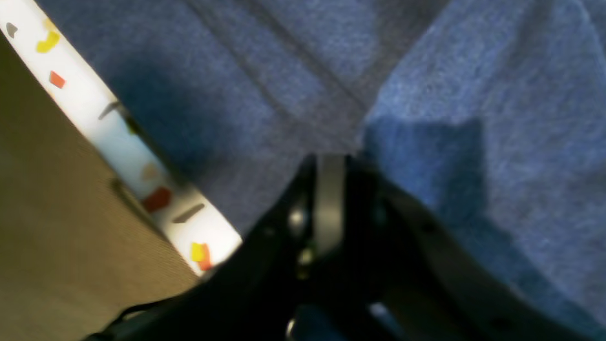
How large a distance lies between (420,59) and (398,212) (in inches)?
2.52

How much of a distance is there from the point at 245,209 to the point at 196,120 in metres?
0.041

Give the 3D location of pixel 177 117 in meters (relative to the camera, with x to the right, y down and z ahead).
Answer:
(-0.050, -0.021, 0.151)

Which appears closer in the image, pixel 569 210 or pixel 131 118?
pixel 569 210

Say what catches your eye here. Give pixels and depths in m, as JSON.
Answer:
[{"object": "blue cloth", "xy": [331, 34], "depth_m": 0.134}]

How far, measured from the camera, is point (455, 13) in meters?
0.116

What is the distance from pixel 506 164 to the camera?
10.6 cm

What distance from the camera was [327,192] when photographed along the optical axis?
94 millimetres

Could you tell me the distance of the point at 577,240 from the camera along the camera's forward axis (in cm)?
10.0

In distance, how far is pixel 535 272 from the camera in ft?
0.336

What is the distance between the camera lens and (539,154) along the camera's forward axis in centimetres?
10.4

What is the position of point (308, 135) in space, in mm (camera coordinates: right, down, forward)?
(3, -13, 137)

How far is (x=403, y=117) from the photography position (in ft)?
0.380

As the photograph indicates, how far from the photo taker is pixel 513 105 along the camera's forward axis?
4.43 inches

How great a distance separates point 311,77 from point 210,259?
8.6 centimetres

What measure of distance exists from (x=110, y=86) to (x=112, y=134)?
2.0cm

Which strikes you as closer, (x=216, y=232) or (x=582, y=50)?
(x=582, y=50)
